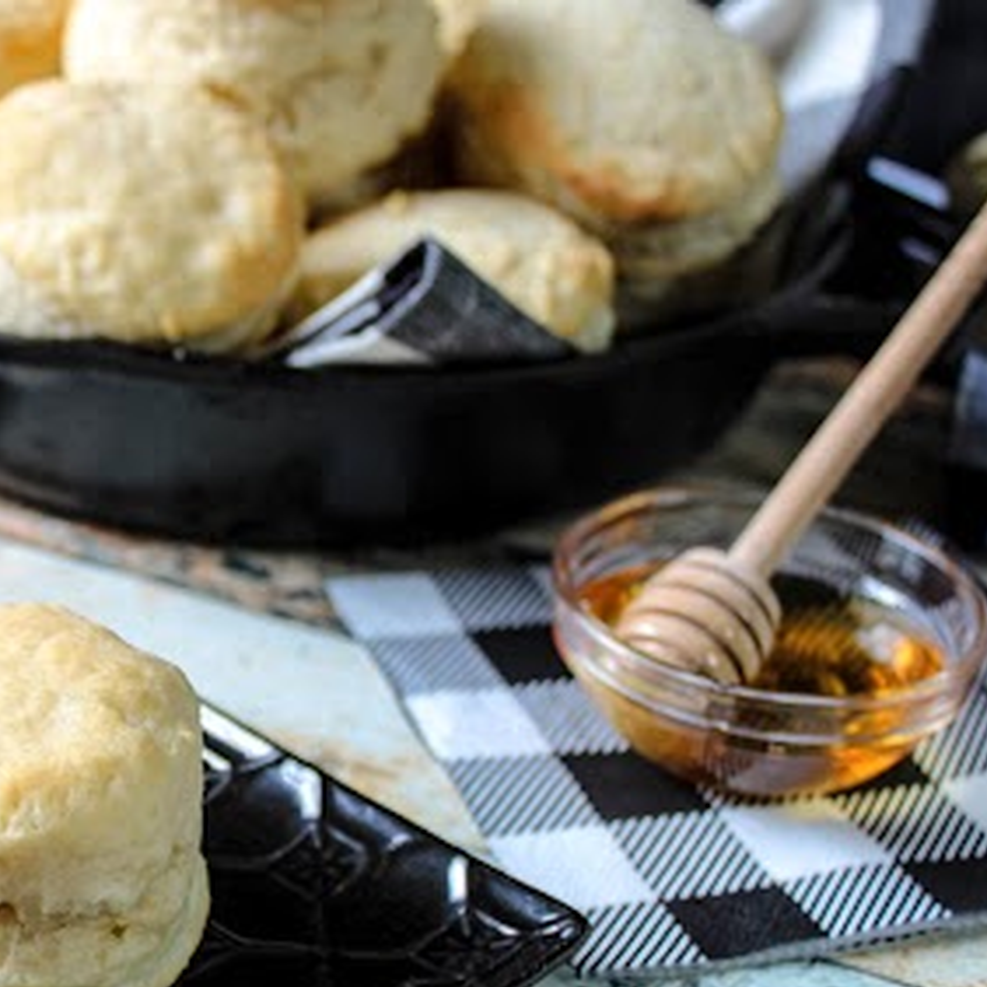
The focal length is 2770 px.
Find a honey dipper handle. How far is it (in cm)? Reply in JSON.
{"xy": [883, 379], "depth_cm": 53.7}
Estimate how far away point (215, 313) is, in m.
0.54
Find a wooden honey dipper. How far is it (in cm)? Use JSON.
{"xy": [736, 579], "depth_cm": 51.2}
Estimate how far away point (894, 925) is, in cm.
47.8
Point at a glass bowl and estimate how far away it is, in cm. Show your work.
Position in the image: (824, 659)
Opposite edges: (554, 614), (978, 673)
Size in the image = sqrt((978 - 554)^2 + (673 - 614)^2) = 428 px
Actual size: about 8.2 cm
Distance from the camera = focal length * actual size / size in the image = 2770 * 8.2 / 428 = 53.1 cm
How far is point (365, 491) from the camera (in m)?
0.57
